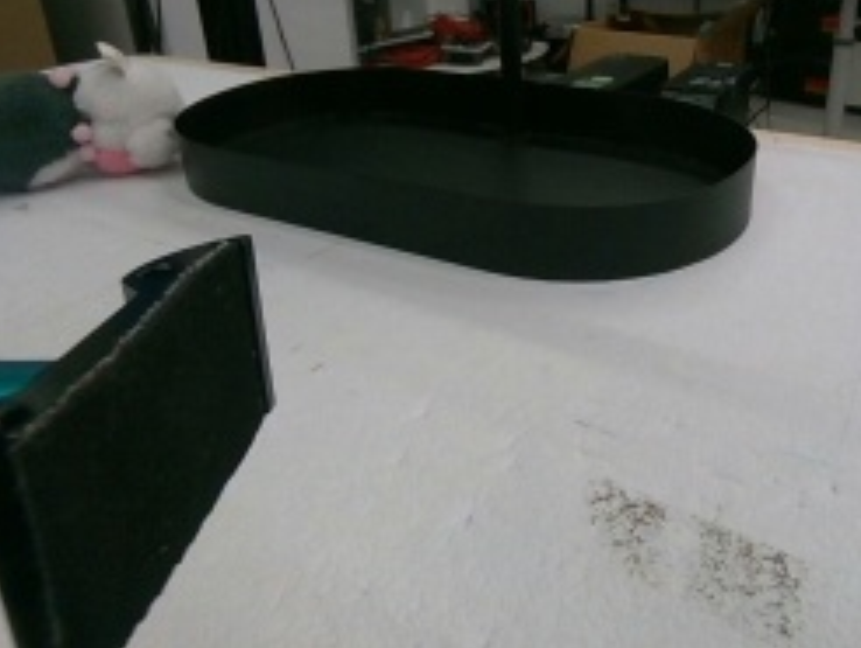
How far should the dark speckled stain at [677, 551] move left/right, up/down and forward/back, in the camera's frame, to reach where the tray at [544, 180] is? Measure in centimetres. left by 3.0, then up by 9.6, then forward by 20.5
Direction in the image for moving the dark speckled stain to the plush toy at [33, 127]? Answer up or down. up
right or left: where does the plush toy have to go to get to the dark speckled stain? right
